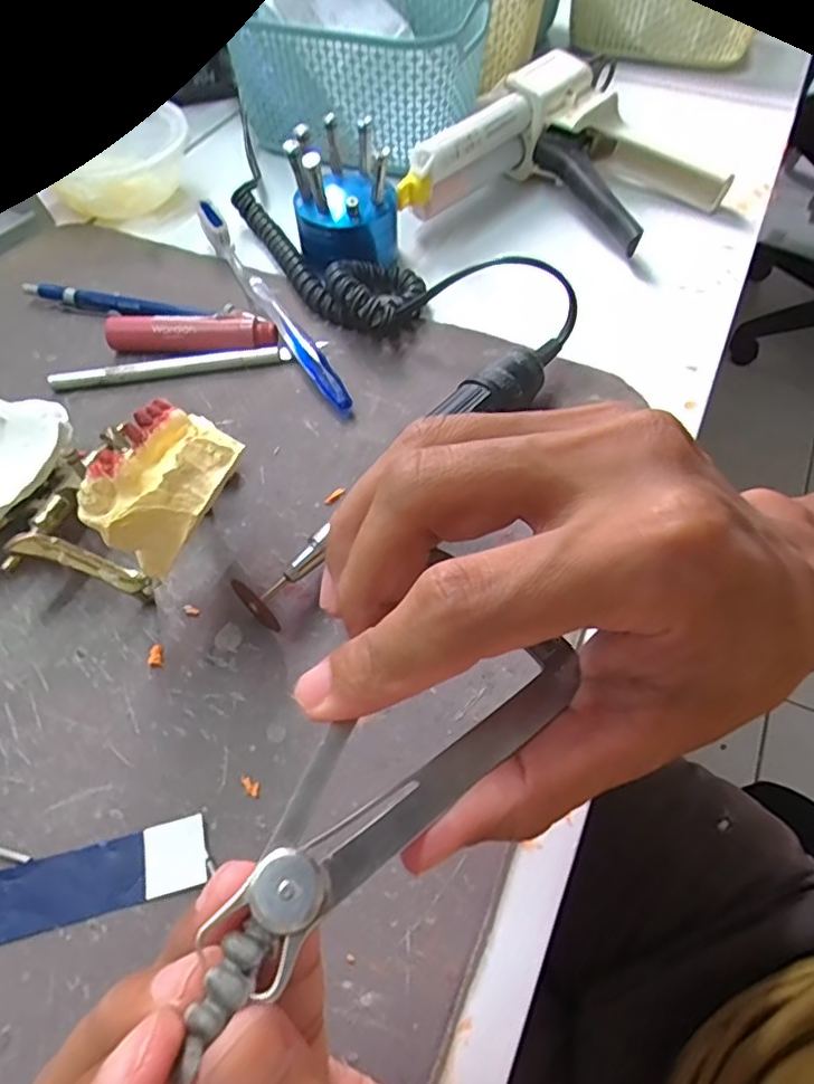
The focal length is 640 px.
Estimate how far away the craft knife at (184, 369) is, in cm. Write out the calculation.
Edges: (48, 384), (290, 353)
Physical size parallel to the image plane ~ 12.6 cm
Size in the image = sqrt((290 - 48)**2 + (384 - 353)**2) = 244 px
Distance from the camera = focal length * physical size / size in the image = 640 * 12.6 / 244 = 33.0 cm
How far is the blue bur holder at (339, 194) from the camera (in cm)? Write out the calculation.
Edges: (331, 112), (353, 260)
Physical size parallel to the image plane ~ 8.6 cm
Size in the image = sqrt((353 - 331)**2 + (260 - 112)**2) = 150 px
Distance from the camera = focal length * physical size / size in the image = 640 * 8.6 / 150 = 36.7 cm
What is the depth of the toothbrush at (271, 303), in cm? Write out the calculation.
Edges: (198, 205), (351, 416)
Physical size parallel to the image plane ~ 14.3 cm
Size in the image = sqrt((351 - 198)**2 + (416 - 205)**2) = 261 px
Distance from the camera = focal length * physical size / size in the image = 640 * 14.3 / 261 = 35.1 cm
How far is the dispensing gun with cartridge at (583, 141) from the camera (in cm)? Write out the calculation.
Edges: (418, 143), (725, 198)
Physical size parallel to the image plane ~ 19.3 cm
Size in the image = sqrt((725 - 418)**2 + (198 - 143)**2) = 312 px
Distance from the camera = focal length * physical size / size in the image = 640 * 19.3 / 312 = 39.6 cm
